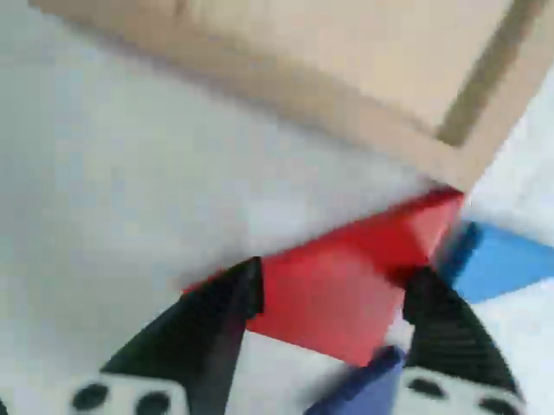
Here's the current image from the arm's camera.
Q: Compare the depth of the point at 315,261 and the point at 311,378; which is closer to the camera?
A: The point at 315,261
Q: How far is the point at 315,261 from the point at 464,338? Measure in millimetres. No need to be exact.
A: Approx. 44mm
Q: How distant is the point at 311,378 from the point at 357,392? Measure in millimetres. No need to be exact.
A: Approx. 17mm
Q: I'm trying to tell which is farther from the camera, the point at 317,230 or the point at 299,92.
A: The point at 317,230
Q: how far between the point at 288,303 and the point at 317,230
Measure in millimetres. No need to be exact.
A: Approx. 29mm
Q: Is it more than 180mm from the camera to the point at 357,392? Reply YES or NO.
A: NO
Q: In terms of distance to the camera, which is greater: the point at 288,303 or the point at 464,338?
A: The point at 288,303
